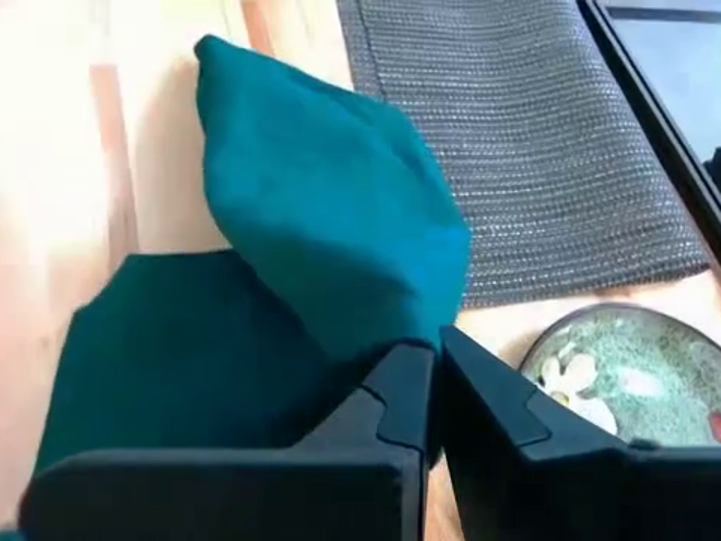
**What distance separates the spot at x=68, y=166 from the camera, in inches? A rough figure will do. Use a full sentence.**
The camera is separated from the spot at x=68, y=166 by 12in.

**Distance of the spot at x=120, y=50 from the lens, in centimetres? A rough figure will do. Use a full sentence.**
From the viewpoint of this photo, the spot at x=120, y=50 is 36cm away.

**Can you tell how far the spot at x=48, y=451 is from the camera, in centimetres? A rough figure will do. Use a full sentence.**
Relative to the camera, the spot at x=48, y=451 sits at a depth of 24cm.

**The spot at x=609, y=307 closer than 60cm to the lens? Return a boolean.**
true

